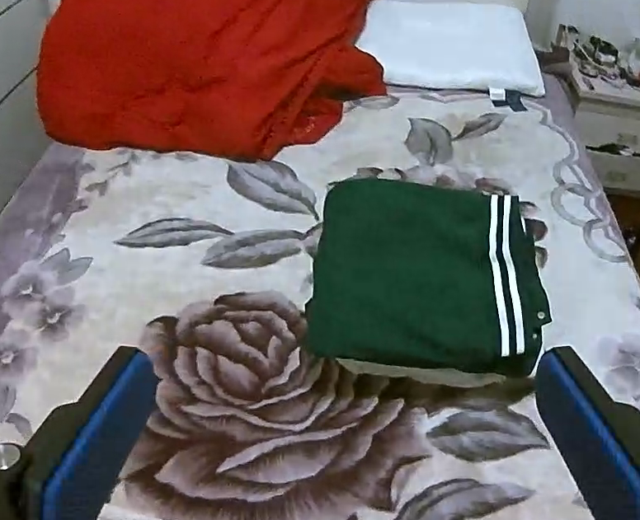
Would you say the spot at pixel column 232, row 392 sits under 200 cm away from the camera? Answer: Yes
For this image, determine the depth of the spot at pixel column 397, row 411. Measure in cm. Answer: ~72.8 cm
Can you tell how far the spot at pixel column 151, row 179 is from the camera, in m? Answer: ~1.093 m
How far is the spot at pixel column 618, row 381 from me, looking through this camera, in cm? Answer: ~74.4 cm
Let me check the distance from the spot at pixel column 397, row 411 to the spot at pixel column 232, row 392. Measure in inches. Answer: ~10.0 in
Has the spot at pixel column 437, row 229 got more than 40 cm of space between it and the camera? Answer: Yes
